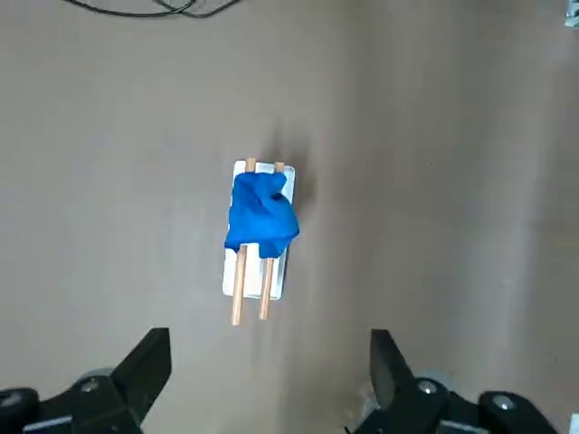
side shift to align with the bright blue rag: 1.2 inches left.
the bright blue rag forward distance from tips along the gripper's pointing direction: 11.0 inches.
